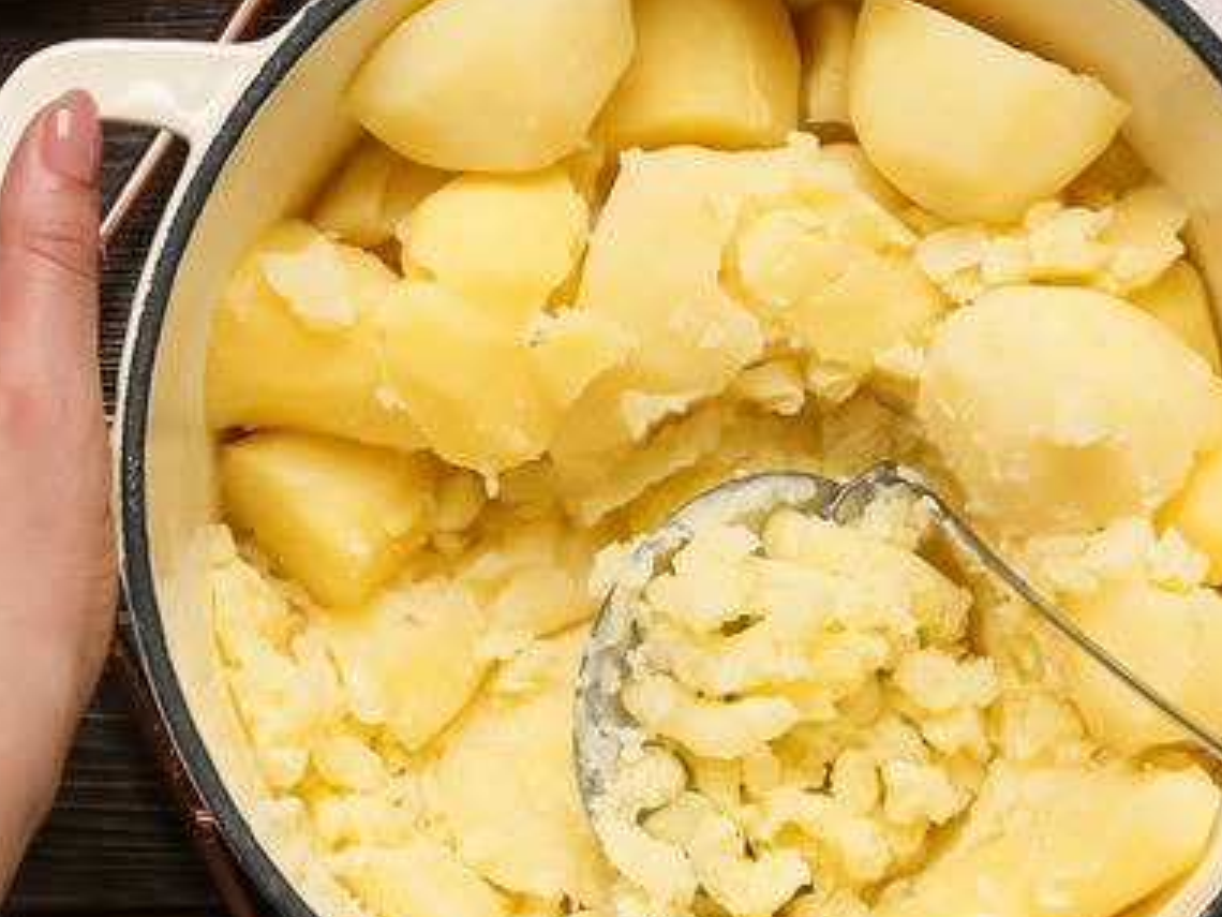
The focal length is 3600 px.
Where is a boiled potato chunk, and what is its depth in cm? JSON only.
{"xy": [670, 287], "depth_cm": 72.7}
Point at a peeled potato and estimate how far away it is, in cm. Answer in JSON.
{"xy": [1066, 407], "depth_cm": 71.2}
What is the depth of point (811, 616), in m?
0.737
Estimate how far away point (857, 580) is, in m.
0.744
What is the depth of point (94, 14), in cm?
81.4
